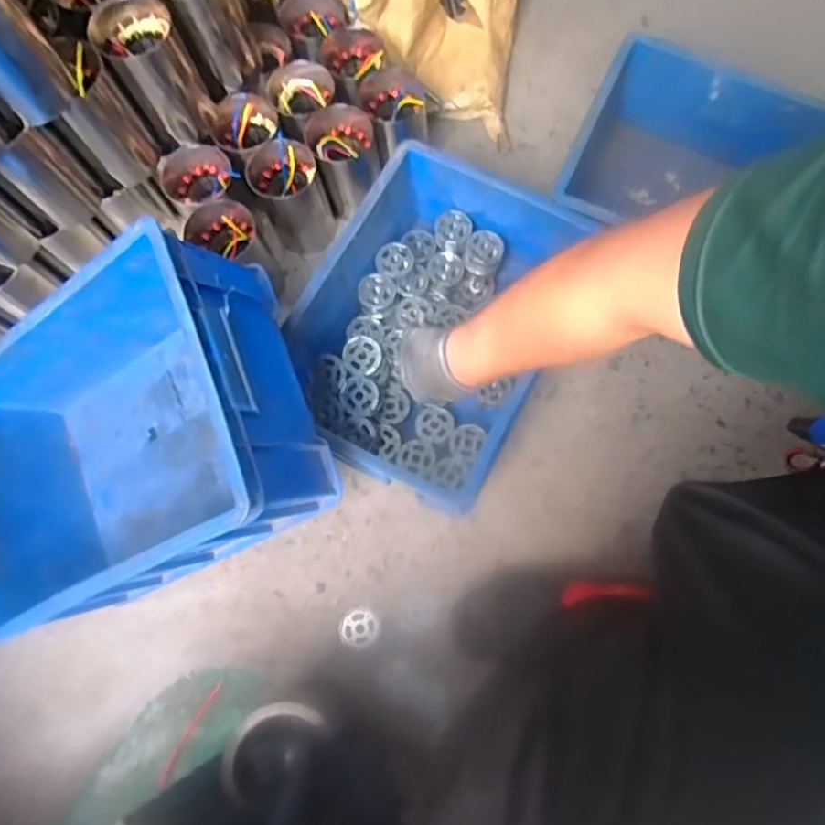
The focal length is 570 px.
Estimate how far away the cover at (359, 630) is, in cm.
72.4
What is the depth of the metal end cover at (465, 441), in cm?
76.0
